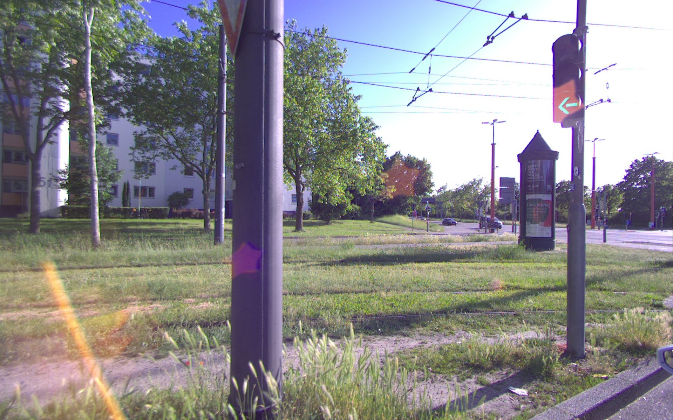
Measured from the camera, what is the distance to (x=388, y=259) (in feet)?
35.6

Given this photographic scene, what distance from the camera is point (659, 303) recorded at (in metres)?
6.36

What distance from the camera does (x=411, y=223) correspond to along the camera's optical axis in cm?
4725

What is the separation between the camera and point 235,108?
80.9 inches

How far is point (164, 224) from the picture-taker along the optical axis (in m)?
27.7

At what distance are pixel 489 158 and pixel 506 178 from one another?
4.13 meters

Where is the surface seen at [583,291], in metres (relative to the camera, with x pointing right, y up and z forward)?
(5.03, -1.56, 7.12)

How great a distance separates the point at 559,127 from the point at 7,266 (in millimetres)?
10804

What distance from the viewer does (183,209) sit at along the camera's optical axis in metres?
38.3

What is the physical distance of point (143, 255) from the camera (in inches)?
377

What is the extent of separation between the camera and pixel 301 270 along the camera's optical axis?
8069mm

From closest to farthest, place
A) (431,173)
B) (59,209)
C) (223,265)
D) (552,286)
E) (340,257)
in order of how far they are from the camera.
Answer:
(552,286), (223,265), (340,257), (59,209), (431,173)

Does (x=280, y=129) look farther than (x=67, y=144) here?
No

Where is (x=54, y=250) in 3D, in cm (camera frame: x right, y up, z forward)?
(-753, -96, 914)

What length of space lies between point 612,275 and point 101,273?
477 inches

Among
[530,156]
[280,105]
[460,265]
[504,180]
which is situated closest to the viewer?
[280,105]

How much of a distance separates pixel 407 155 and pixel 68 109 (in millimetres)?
53876

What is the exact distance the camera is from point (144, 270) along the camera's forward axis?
7.87m

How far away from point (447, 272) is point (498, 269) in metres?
1.64

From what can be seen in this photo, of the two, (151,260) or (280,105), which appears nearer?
(280,105)

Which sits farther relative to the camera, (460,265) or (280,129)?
(460,265)

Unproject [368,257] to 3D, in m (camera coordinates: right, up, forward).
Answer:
(0.95, -1.39, 11.14)

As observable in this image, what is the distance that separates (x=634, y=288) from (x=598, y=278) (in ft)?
2.98
